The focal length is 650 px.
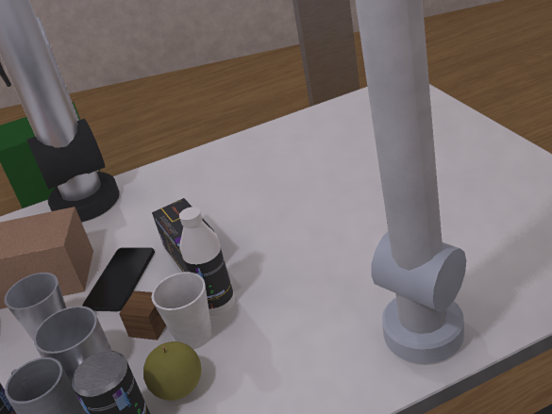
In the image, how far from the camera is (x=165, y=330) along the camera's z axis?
979mm

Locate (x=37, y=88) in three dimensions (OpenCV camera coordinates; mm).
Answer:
(-415, -207, 1130)

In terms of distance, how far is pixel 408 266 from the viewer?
0.776 meters

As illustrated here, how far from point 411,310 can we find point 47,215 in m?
0.640

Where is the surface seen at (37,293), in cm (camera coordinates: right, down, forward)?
(-35.8, 13.0, 98.7)

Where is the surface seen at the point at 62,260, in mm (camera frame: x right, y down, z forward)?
(-340, 85, 1046)

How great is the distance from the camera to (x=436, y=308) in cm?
78.0

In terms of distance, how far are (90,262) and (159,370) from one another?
0.375 m

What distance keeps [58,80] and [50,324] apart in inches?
18.52

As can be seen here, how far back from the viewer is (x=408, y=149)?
0.672 m

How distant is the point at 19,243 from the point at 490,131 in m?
0.884

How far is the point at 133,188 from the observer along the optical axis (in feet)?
4.367

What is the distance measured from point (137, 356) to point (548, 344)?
564mm

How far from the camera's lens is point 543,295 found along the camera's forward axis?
901 millimetres

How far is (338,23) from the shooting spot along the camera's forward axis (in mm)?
2471

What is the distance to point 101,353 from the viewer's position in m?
0.790

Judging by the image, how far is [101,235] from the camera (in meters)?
1.213
